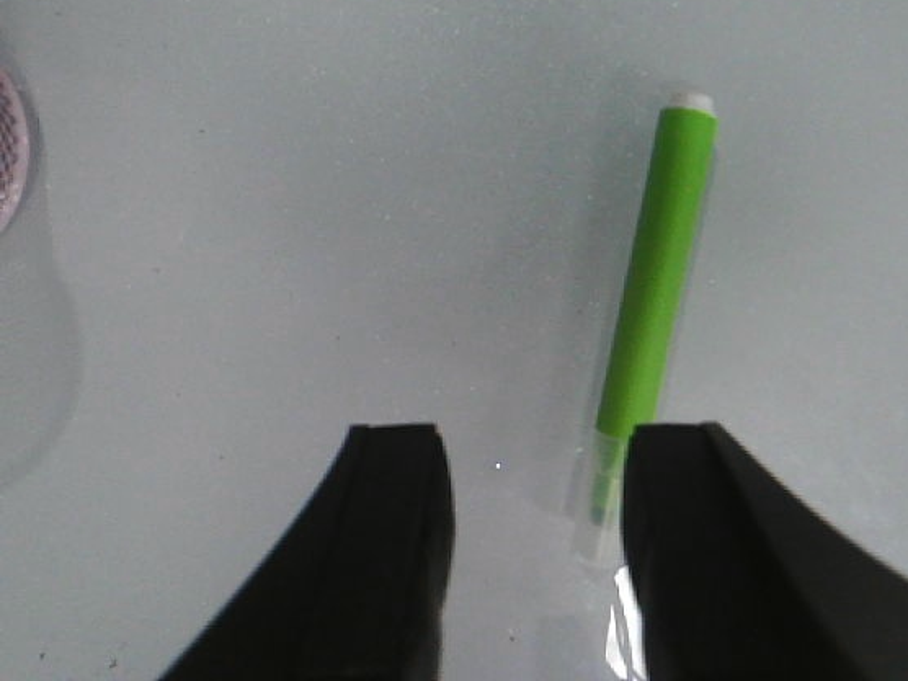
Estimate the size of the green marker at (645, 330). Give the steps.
True size ≈ 12.4 cm
Edge pixels: (607, 517), (695, 93)
Apparent size = √((695 - 607)² + (517 - 93)²) = 433 px
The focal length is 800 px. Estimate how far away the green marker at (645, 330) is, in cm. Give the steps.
Depth = focal length · true size / apparent size = 800 · 12.4 / 433 = 22.9 cm
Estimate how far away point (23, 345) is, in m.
0.248
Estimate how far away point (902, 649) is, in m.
0.066
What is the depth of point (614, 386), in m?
0.224
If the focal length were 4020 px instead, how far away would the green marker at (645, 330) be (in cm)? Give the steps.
Depth = focal length · true size / apparent size = 4020 · 12.4 / 433 = 115.1 cm
